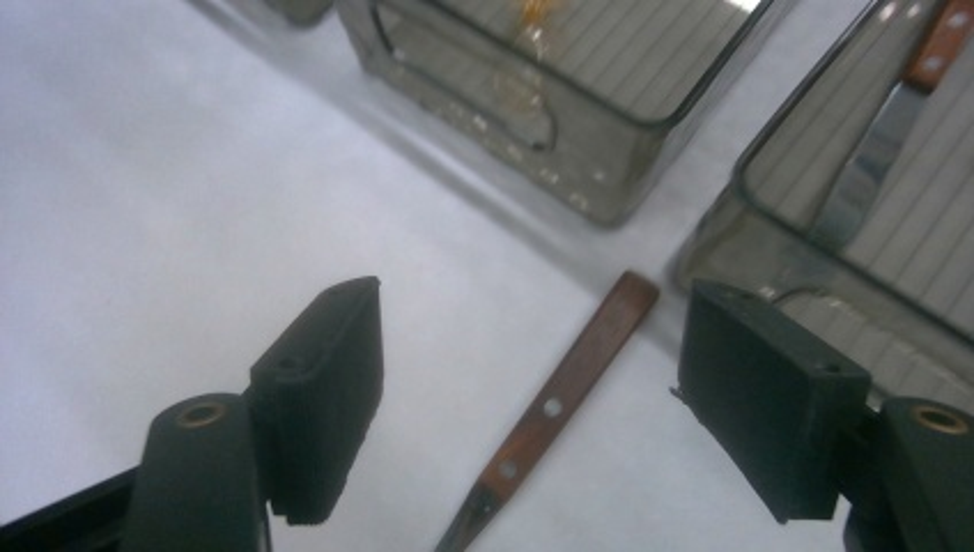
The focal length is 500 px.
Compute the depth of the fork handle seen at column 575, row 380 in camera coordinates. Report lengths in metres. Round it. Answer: 0.18m
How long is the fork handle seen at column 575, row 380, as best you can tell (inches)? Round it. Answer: 4in
